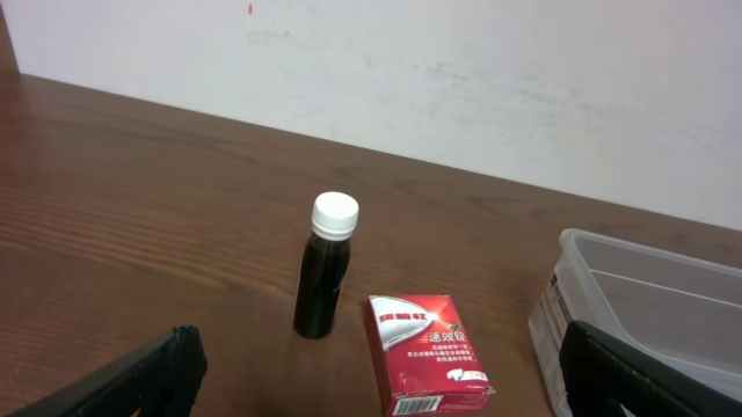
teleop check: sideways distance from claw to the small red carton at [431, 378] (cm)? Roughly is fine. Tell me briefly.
From here, 4 centimeters right.

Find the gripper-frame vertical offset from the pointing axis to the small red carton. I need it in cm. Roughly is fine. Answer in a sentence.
Go 13 centimeters down.

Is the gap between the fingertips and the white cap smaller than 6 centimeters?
no

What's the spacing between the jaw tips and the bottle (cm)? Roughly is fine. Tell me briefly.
16 centimeters.

